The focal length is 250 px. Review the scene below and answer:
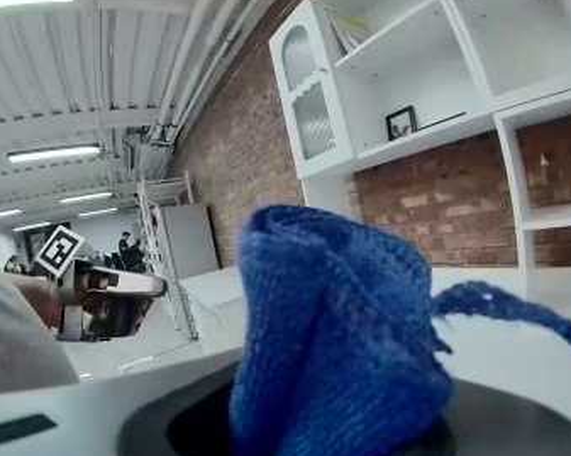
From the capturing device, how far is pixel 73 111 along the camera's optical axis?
2401 mm

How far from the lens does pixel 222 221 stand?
8.357ft

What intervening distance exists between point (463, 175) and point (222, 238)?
229.2 cm

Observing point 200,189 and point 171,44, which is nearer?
point 171,44

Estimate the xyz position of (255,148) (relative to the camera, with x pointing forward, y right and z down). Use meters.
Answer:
(1.825, -0.228, -0.586)

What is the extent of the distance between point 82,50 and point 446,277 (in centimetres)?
303.3

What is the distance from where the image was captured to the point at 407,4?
0.672 meters

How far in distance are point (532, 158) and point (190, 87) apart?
2.476 meters

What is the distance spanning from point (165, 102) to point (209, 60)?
0.721 m

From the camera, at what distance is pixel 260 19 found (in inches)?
59.12

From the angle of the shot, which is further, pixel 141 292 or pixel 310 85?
pixel 310 85

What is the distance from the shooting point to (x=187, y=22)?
1715 mm

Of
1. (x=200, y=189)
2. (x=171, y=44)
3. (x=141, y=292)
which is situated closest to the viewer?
(x=141, y=292)

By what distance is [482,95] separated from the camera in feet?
1.415

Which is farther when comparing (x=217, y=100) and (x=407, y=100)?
(x=217, y=100)

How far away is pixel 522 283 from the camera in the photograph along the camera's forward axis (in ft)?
1.427

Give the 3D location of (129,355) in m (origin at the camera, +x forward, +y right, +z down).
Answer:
(2.345, -1.649, 1.352)

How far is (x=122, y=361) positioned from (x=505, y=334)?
299.2cm

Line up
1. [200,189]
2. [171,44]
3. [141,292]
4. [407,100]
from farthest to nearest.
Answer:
[200,189]
[171,44]
[407,100]
[141,292]

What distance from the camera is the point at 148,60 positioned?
2.045 metres

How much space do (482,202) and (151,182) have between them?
335.0 centimetres

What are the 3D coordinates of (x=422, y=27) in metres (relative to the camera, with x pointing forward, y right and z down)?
(0.550, 0.387, -0.566)

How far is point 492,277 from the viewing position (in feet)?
2.187
